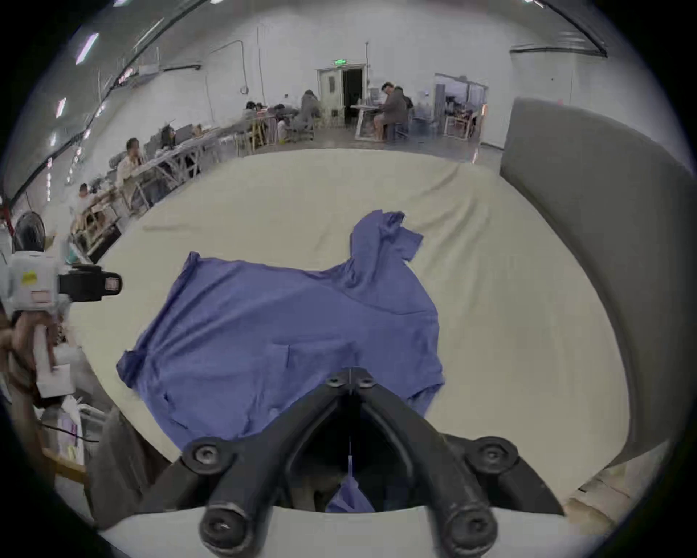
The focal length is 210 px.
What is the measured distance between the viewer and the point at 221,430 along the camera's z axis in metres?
0.191

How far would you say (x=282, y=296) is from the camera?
34.2 cm

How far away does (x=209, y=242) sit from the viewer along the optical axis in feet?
1.567

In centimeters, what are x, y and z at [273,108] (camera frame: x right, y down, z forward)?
(-179.5, -406.5, 360.4)

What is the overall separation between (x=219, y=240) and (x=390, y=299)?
0.461 m

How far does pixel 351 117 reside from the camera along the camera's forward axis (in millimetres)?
5440

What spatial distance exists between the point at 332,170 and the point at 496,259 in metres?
0.715

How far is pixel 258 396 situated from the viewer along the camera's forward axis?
0.230 m

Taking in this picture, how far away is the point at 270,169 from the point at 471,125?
282.61 inches

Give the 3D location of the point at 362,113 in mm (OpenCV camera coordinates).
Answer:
(272, -3286, 3223)

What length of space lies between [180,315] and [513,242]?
811mm

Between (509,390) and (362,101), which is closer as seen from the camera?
(509,390)

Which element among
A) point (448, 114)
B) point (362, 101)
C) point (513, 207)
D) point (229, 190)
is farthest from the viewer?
point (448, 114)

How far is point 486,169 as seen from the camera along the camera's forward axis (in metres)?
0.941

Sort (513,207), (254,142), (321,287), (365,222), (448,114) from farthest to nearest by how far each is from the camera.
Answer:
1. (448,114)
2. (254,142)
3. (513,207)
4. (365,222)
5. (321,287)

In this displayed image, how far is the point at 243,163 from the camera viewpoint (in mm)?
1077

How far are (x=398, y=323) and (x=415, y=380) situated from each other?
9.0 cm

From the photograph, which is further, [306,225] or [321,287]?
[306,225]

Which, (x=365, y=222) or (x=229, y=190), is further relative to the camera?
(x=229, y=190)

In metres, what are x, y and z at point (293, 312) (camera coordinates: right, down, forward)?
(-0.088, 0.053, 0.320)

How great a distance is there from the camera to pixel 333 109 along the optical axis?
5005 millimetres

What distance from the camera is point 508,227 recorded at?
1.608 feet

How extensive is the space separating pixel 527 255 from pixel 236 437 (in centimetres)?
69.8
